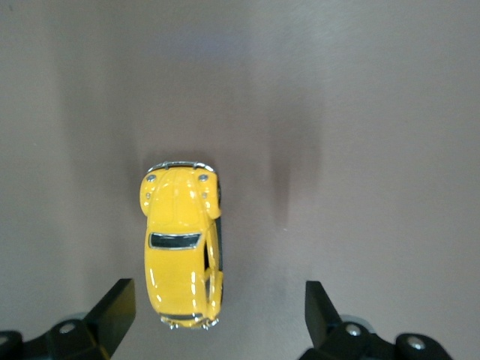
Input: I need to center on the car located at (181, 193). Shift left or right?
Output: Left.
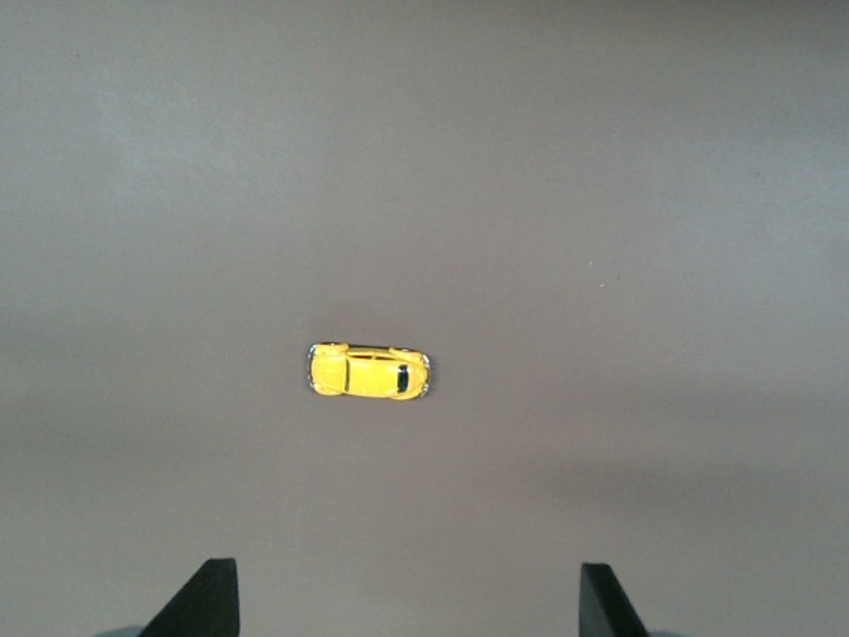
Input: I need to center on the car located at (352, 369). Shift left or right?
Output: Left.
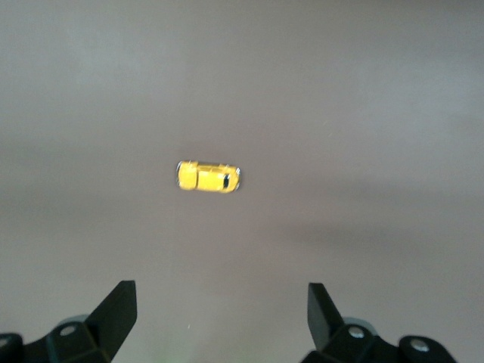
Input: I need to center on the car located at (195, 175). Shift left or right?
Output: Left.
